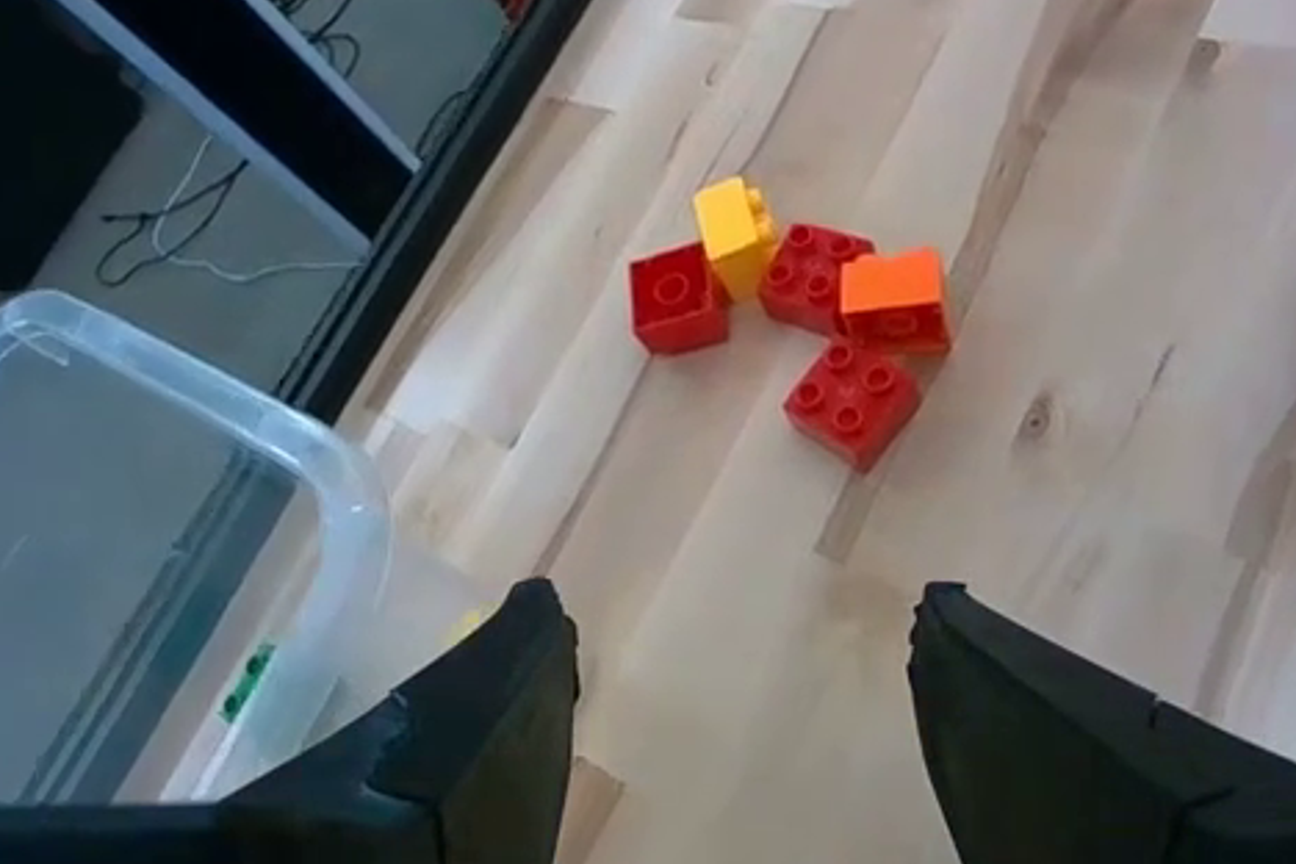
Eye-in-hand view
What gripper opening do I need for the red block at [857, 397]?
A: 8.6cm
B: 5.5cm
C: 3.5cm
D: 2.3cm
Answer: C
The yellow block at [740, 234] — how wide is it in reality?
A: 11.3cm
B: 5.5cm
C: 2.7cm
Answer: C
How far should the jaws open to grab the orange block at [893, 286]?
A: 0.3cm
B: 0.7cm
C: 1.5cm
D: 3.2cm
Answer: D
Need the yellow block at [740, 234]'s length.
A: 6.0cm
B: 4.0cm
Answer: B
